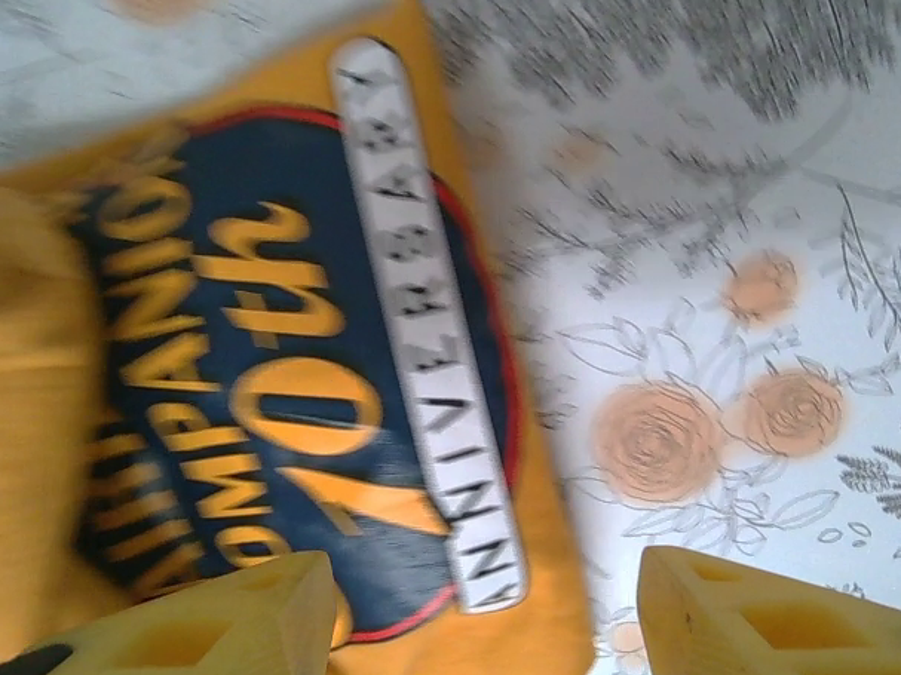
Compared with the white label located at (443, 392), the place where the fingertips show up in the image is lower.
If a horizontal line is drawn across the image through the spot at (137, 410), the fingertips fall below it.
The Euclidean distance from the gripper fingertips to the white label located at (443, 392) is 6.2 centimetres.
